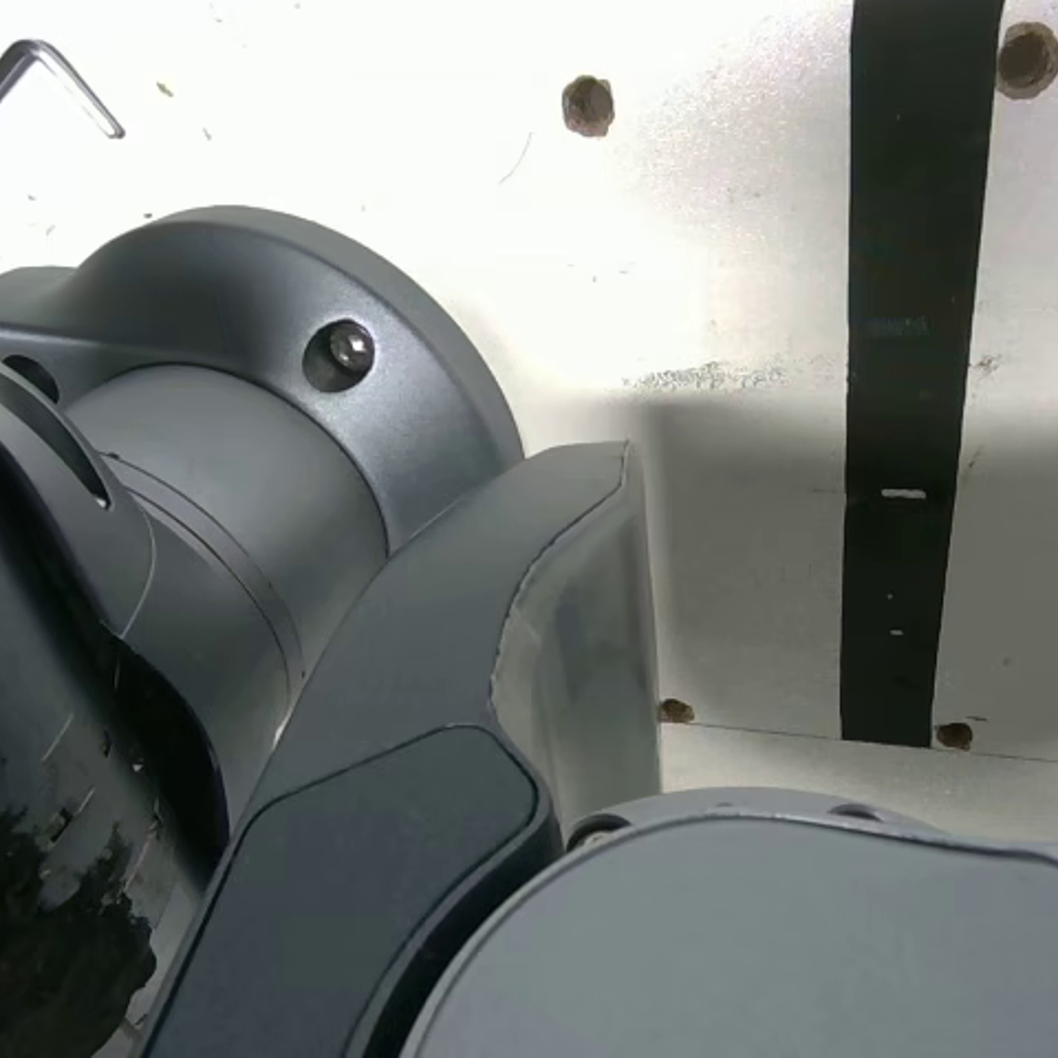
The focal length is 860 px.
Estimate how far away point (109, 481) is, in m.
0.110
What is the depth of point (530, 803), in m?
0.069
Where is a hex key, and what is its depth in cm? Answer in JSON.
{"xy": [12, 65], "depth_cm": 15.4}
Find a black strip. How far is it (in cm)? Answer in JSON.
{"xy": [907, 375], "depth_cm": 14.8}
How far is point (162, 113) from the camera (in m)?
0.153
